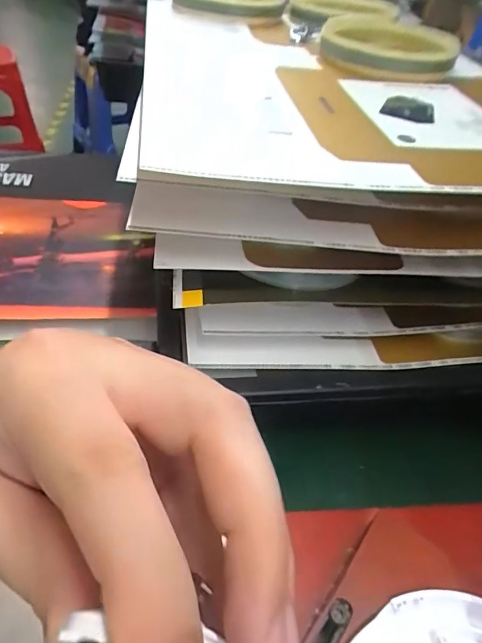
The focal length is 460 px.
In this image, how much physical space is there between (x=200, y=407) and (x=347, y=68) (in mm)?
360

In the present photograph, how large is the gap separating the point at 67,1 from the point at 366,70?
250.1 centimetres

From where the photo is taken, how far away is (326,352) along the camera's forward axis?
347 millimetres

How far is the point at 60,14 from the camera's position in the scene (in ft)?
7.668

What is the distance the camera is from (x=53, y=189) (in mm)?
658

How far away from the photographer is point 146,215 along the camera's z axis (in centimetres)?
24.6

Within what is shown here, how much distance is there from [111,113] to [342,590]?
2.082m

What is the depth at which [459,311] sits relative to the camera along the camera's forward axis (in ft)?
1.132

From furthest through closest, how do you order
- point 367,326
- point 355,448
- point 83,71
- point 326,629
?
point 83,71 > point 355,448 > point 367,326 > point 326,629

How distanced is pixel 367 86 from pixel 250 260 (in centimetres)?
19.8

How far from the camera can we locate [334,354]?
0.346 metres

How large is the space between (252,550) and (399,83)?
0.385m

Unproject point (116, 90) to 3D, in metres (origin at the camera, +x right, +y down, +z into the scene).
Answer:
(-0.234, -0.433, 0.852)

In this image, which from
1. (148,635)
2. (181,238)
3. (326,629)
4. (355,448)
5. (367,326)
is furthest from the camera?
(355,448)

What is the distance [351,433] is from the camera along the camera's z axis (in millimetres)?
385

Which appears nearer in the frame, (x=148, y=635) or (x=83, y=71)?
(x=148, y=635)

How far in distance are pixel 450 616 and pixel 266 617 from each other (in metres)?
0.169

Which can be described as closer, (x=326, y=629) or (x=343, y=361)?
(x=326, y=629)

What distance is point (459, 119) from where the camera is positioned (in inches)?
12.29

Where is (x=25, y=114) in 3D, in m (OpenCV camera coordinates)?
(-0.915, -0.878, 1.932)

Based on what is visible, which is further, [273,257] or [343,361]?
[343,361]

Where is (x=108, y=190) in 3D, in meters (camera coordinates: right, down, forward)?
(-0.186, -0.183, 0.638)

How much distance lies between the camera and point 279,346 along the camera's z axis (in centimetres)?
33.8
